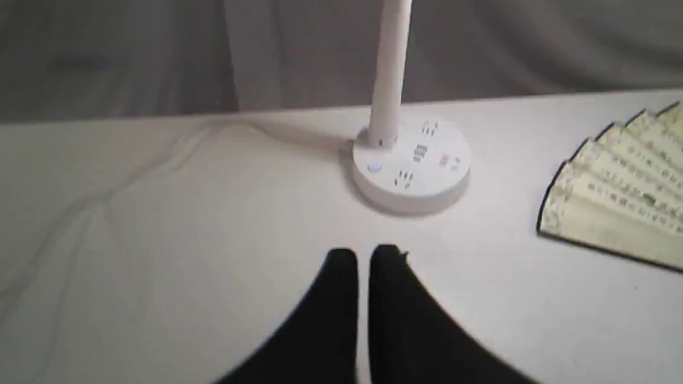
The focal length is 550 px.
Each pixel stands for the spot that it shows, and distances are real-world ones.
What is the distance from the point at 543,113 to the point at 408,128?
204mm

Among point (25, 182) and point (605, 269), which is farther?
point (25, 182)

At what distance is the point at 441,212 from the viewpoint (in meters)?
0.641

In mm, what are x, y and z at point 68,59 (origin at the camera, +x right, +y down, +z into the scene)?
(-765, -373, 1542)

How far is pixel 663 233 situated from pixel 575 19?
1174 millimetres

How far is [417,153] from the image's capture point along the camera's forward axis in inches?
26.00

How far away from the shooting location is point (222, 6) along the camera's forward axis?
1412 millimetres

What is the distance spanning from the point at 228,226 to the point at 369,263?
548 millimetres

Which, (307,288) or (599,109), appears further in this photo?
(599,109)

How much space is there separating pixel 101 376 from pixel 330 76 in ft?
3.804

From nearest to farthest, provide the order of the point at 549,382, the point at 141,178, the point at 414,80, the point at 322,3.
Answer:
the point at 549,382 → the point at 141,178 → the point at 322,3 → the point at 414,80

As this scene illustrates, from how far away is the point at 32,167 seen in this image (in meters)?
0.710

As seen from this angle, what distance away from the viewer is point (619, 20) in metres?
1.590

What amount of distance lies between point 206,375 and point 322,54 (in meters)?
1.130

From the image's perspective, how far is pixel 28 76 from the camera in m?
1.593

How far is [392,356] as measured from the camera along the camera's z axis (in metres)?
0.075

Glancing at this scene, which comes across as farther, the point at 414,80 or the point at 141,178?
the point at 414,80

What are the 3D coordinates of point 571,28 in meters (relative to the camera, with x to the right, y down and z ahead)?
(0.686, -0.489, 1.606)

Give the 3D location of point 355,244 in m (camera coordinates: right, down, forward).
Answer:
(0.016, 0.058, 0.615)

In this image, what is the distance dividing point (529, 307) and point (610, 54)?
4.578 ft

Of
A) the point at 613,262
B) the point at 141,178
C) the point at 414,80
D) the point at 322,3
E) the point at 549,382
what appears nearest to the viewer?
the point at 549,382

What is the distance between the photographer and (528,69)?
170.8cm

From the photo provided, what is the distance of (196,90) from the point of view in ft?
5.195
